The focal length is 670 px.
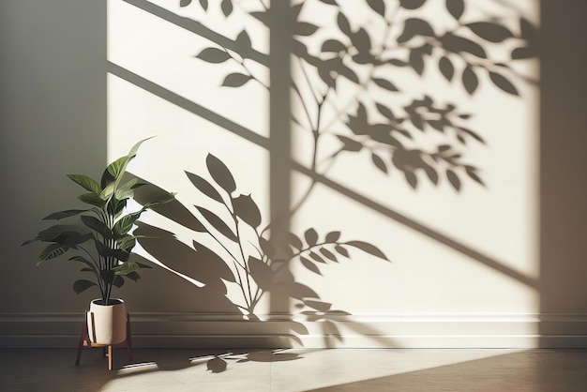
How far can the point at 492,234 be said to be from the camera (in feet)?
11.6

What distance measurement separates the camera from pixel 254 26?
345 centimetres

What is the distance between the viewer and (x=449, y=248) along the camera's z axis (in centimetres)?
354

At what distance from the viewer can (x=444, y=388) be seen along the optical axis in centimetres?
296

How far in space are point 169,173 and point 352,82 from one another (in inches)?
41.5

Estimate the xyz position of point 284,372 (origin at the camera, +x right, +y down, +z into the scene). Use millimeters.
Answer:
(-42, 827, 3154)

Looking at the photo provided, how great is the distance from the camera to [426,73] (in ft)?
11.4

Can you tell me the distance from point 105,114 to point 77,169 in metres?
0.32

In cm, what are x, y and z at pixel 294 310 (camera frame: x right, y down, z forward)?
(1, 61, 356)

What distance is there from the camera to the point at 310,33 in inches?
136

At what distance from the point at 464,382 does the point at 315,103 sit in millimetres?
1536

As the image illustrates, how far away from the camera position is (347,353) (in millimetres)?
3457

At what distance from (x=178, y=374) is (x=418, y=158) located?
5.29 ft

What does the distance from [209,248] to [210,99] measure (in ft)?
2.52

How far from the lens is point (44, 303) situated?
11.6 feet

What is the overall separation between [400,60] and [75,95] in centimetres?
168

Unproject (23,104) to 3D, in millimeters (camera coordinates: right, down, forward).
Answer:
(-1388, -471, 3471)

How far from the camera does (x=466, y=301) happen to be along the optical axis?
11.7 ft
